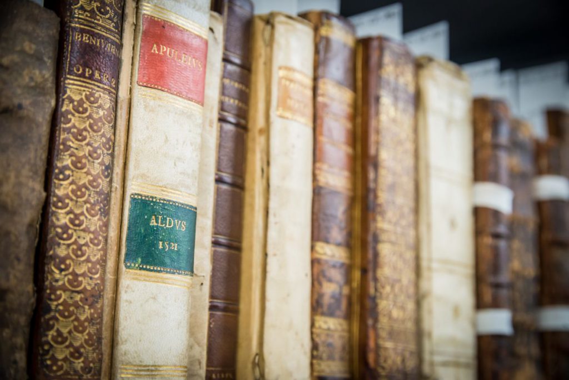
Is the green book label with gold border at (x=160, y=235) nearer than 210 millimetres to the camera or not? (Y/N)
N
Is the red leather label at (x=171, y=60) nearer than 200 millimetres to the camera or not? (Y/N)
N
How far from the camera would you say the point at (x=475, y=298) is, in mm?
612 millimetres
